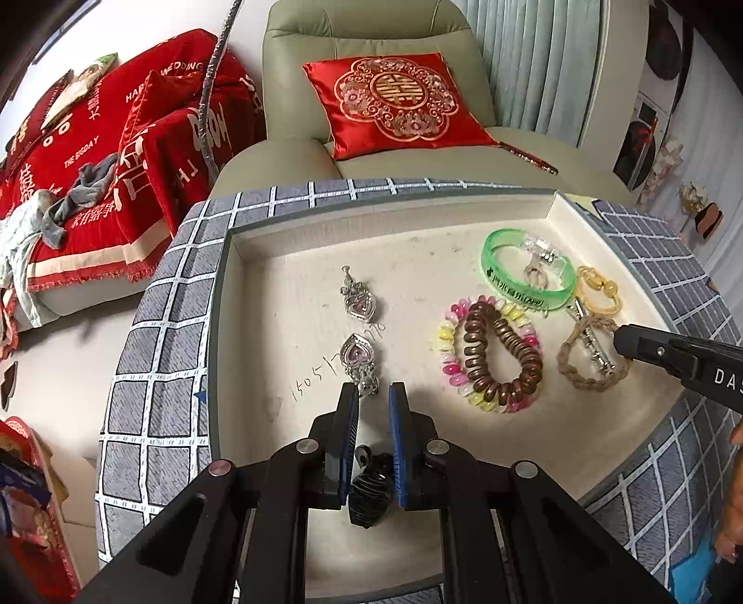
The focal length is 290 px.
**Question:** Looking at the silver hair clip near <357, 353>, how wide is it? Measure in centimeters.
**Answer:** Roughly 1.6 centimeters

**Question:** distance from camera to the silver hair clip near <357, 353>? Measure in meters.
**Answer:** Roughly 0.146 meters

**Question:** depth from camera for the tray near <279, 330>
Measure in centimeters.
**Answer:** Roughly 16.2 centimeters

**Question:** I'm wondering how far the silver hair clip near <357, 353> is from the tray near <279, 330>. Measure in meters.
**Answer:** Roughly 0.051 meters

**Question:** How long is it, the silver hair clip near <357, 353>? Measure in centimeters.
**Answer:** Roughly 3.3 centimeters

